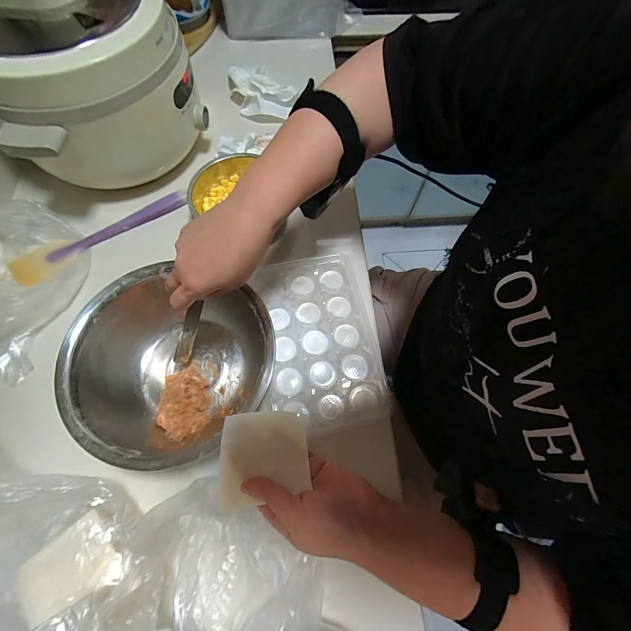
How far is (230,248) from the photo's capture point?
272mm

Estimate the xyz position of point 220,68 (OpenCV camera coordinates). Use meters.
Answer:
(-0.185, -0.484, 0.631)

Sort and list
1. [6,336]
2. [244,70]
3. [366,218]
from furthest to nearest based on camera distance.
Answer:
[366,218] > [244,70] > [6,336]

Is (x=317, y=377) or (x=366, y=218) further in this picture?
(x=366, y=218)

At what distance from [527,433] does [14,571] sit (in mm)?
434

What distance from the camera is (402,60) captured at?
267 millimetres

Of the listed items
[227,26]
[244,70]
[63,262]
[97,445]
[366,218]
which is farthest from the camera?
[366,218]

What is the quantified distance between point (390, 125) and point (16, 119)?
417 mm

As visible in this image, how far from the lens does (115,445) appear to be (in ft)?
1.00

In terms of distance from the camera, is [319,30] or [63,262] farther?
[319,30]

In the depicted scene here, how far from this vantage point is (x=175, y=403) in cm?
36.6

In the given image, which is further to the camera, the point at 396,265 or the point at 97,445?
the point at 396,265

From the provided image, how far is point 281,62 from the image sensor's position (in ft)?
2.30

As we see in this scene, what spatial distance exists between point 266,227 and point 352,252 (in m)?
0.22

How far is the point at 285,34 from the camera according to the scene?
65.6 centimetres

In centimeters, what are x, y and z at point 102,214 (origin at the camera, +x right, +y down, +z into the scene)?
(-33.1, -15.8, 50.1)

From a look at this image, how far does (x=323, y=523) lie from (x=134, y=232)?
47.2cm

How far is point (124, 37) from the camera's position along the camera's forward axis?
1.192ft

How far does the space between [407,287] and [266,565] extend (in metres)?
0.45

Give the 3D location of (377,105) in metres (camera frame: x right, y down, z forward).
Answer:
(0.055, -0.184, 0.283)

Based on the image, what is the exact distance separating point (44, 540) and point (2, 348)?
236 mm

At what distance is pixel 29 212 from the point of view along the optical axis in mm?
448

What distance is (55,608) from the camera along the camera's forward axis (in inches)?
10.69
